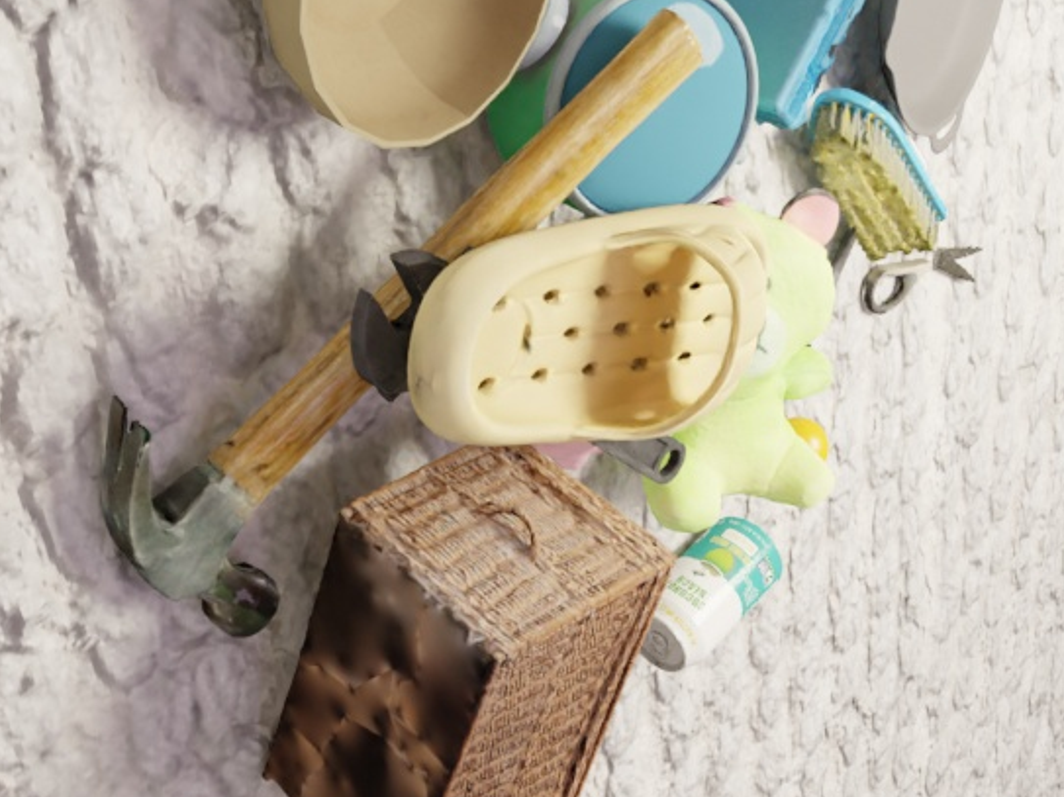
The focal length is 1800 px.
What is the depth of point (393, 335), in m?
0.814
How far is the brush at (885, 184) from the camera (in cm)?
111.3
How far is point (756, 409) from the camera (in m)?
0.947
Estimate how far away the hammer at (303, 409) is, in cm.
77.3
